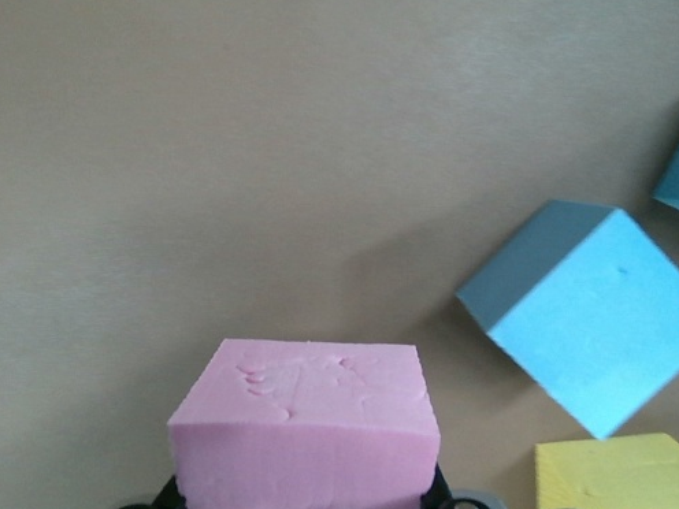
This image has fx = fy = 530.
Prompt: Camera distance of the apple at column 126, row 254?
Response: I don't see an apple.

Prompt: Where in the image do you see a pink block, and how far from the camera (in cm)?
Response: column 307, row 457, 12 cm

